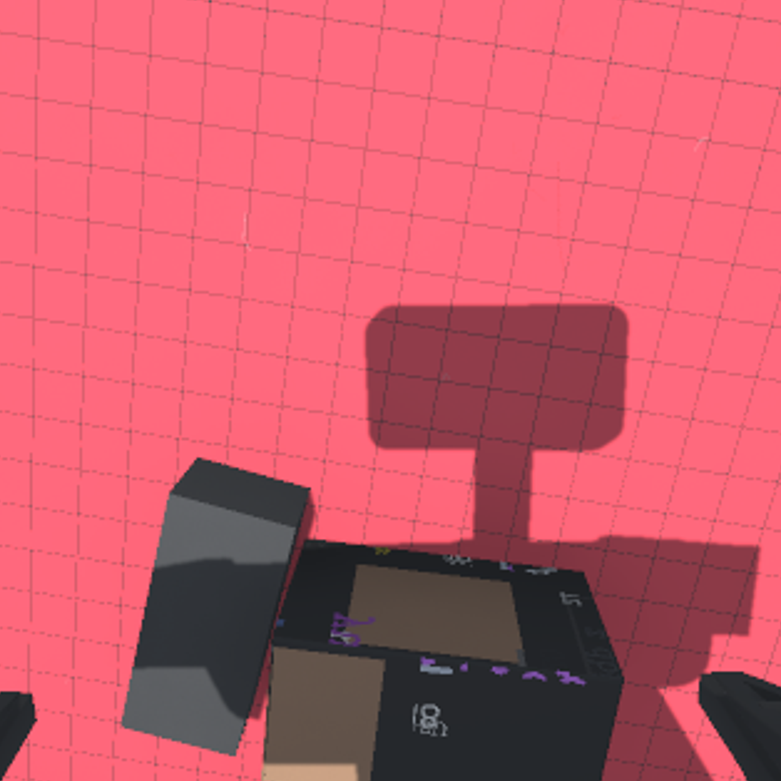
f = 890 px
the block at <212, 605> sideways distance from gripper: Left by 1.5 inches
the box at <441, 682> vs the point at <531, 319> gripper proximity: The box at <441, 682>
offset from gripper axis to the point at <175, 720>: Left by 2.0 inches, down by 2.9 inches
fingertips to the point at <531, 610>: 4.4 inches
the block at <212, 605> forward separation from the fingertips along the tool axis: 4.0 inches
